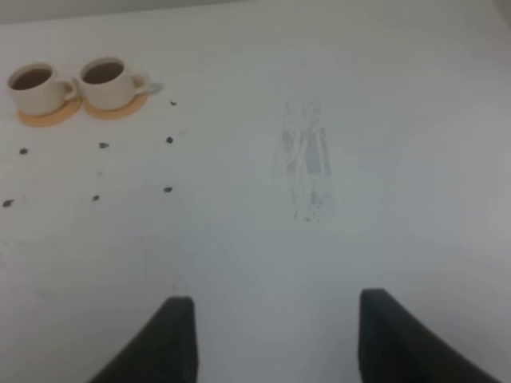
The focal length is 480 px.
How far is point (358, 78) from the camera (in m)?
0.56
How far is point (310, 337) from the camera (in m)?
0.36
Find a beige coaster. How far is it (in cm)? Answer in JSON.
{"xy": [41, 121], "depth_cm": 55.3}
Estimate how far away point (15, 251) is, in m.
0.44
